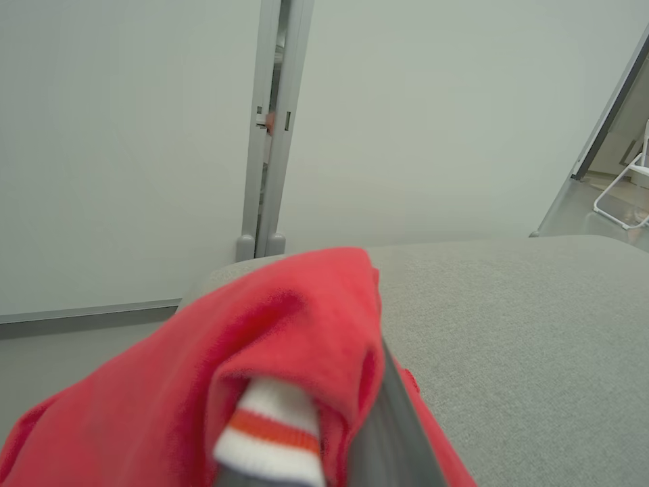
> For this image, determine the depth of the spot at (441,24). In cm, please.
64.3 centimeters from the camera.
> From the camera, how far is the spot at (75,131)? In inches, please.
The spot at (75,131) sits about 19.8 inches away.
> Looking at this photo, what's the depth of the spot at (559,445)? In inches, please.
Looks like 10.6 inches.
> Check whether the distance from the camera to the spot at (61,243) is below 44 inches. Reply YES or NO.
YES
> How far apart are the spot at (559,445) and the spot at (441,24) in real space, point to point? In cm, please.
Just about 70.9 centimeters.
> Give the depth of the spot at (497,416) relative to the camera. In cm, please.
I'd say 28.2 centimeters.
